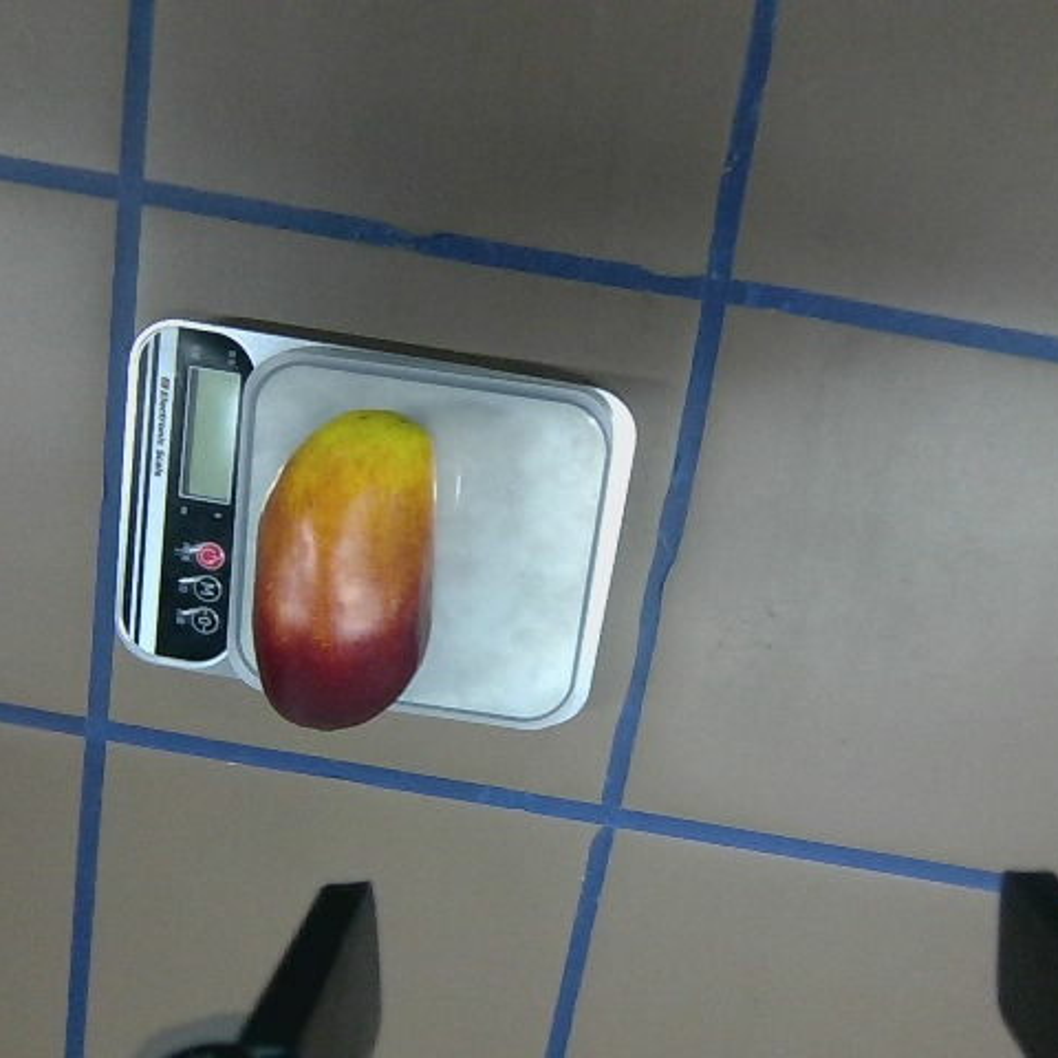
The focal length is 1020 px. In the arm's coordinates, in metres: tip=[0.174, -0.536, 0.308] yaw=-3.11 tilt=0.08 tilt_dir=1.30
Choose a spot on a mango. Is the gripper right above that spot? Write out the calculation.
Mango: at (342, 589)
Spot straight below the gripper: (650, 536)
Error right in the image ≈ -0.111 m
Error up in the image ≈ 0.000 m
Image right, in the arm's axes = (cos(yaw), sin(yaw)) = (cos(-3.11), sin(-3.11)) = (-1.000, -0.032)
Image up, in the arm's axes = (-sin(yaw), cos(yaw)) = (0.032, -1.000)
Move = error right × image right + error up × image up = -0.111 × (-1.000, -0.032) + 0.000 × (0.032, -1.000) = (0.111, 0.004) m
Goal = tip + move = (0.174, -0.536) + (0.111, 0.004) = (0.285, -0.532) m
Distance to move = √(0.111² + 0.004²) = 0.111 m
Lined up (within 0.02 m)? 0.111 ≥ 0.02, so no
